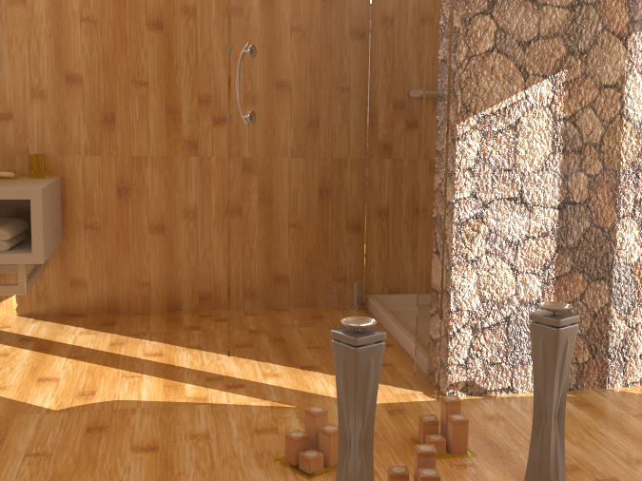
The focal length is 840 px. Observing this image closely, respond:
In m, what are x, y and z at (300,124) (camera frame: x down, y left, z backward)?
(-0.44, 0.08, -3.15)

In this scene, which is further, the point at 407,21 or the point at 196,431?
the point at 407,21

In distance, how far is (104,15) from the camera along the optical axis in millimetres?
3402

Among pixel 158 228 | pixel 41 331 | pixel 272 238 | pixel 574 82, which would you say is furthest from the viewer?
pixel 158 228

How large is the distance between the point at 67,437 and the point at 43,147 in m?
1.54

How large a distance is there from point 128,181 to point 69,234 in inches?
12.6

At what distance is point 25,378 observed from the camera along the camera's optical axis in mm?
2743

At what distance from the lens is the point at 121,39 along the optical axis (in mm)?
3427

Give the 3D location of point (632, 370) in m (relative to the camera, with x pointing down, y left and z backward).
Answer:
(0.41, -0.99, -2.64)

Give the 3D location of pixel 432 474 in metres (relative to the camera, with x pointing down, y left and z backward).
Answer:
(0.51, -0.24, -1.83)

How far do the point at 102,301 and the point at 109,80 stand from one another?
913 mm

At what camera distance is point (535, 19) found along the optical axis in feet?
7.91

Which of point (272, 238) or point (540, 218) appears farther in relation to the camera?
point (272, 238)

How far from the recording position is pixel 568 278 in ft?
8.39

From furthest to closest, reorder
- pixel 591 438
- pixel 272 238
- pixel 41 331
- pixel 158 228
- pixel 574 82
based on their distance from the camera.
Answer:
pixel 158 228
pixel 41 331
pixel 272 238
pixel 574 82
pixel 591 438

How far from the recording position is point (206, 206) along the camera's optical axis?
141 inches

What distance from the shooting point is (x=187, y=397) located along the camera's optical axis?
8.44ft

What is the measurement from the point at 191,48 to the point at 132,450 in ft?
6.05

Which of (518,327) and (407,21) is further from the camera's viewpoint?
(407,21)

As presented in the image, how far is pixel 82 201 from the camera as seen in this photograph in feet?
11.5

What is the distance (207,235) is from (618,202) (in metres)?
1.76

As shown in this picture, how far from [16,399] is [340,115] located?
5.32ft

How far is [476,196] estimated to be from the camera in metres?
2.47
